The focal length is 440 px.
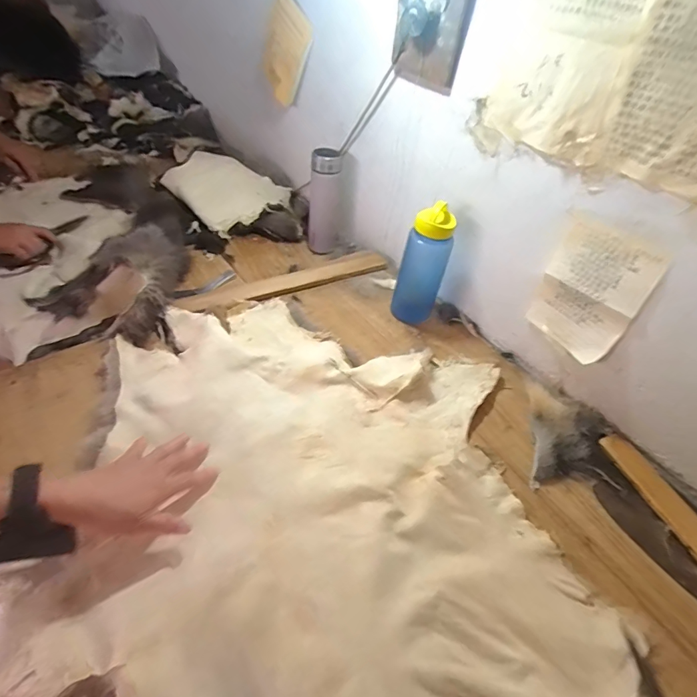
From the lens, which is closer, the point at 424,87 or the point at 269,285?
the point at 424,87

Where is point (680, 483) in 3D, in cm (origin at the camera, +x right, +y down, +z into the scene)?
(48.3, 19.7, 63.4)

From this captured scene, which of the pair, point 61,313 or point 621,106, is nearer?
point 621,106

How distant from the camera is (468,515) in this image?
567mm

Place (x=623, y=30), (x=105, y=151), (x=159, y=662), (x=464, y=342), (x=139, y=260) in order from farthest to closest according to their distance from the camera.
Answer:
(x=105, y=151) > (x=464, y=342) > (x=139, y=260) > (x=623, y=30) > (x=159, y=662)

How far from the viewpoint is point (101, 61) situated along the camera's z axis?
4.654 feet

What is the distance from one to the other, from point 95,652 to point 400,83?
2.947 ft

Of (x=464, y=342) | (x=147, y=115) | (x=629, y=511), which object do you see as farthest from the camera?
(x=147, y=115)

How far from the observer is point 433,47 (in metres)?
0.667

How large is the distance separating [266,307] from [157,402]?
26.7 cm

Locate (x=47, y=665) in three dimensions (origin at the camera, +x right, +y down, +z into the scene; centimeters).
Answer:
(-27.8, 29.2, 40.3)

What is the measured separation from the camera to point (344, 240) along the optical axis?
1.060 metres

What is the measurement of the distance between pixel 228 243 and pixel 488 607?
0.901 metres

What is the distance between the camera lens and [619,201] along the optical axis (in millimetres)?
558

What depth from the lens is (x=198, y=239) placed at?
102.5 cm

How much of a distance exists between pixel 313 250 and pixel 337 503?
680 millimetres

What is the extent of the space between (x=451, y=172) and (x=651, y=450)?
54.4 centimetres

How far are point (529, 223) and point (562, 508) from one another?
1.383ft

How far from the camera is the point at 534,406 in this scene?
0.706 m

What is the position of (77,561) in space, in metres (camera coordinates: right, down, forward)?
(-0.297, 0.232, 0.476)

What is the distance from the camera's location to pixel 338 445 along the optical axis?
0.623 meters

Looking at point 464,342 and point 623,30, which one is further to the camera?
point 464,342

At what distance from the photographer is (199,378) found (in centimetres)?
65.0
